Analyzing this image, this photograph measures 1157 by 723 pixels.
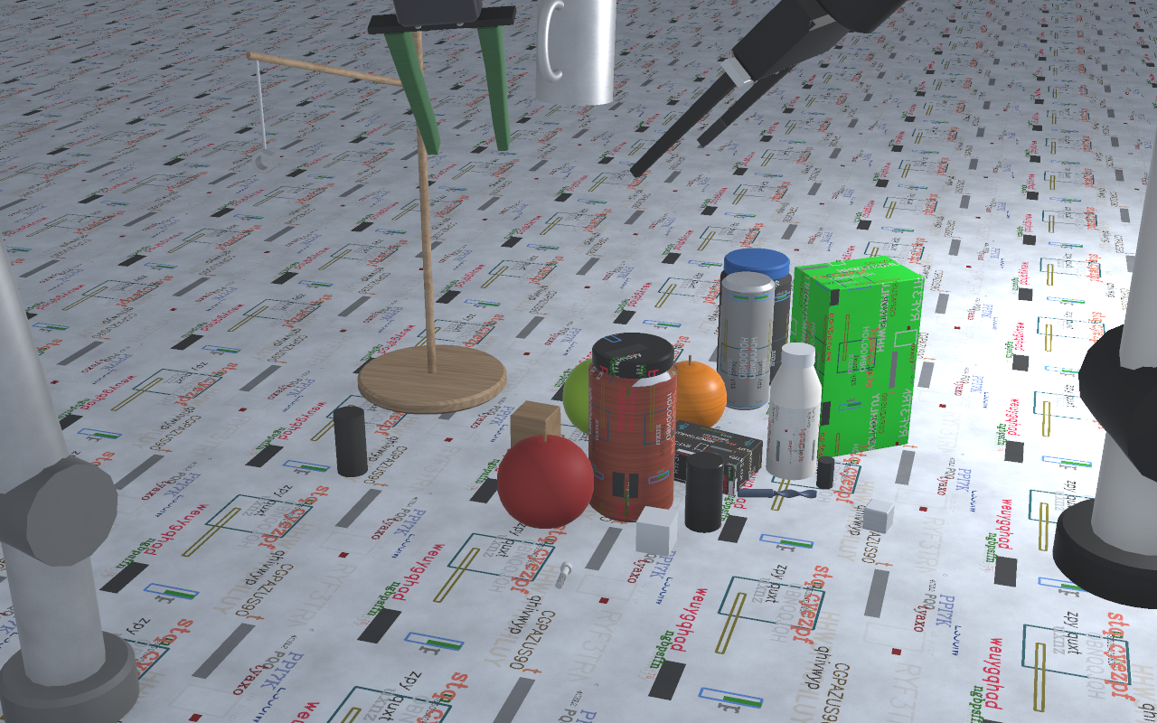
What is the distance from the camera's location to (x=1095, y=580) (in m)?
1.097

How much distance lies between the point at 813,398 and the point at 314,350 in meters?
0.599

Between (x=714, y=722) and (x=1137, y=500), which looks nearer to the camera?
(x=714, y=722)

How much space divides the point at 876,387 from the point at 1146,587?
0.321 metres

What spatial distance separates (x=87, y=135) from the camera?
2.482m

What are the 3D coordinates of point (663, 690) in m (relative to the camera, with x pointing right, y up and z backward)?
(0.061, -0.234, -0.993)

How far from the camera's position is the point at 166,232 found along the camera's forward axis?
196.4 cm

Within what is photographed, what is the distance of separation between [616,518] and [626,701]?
249mm

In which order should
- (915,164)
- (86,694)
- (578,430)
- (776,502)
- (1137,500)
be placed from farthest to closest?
(915,164) > (578,430) > (776,502) > (1137,500) > (86,694)

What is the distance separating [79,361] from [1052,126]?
1786 mm

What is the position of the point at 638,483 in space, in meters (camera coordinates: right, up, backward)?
(0.051, -0.104, -1.191)

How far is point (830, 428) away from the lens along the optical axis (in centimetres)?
131.3

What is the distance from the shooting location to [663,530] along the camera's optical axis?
3.780 feet

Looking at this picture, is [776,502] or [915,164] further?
[915,164]

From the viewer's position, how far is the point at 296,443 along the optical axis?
135.5 cm

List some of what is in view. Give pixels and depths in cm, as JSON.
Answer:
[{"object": "cap", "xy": [825, 473], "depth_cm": 126.1}, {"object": "block", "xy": [878, 516], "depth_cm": 119.1}]

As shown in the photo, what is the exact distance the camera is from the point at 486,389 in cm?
143.8

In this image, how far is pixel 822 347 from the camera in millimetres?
1283
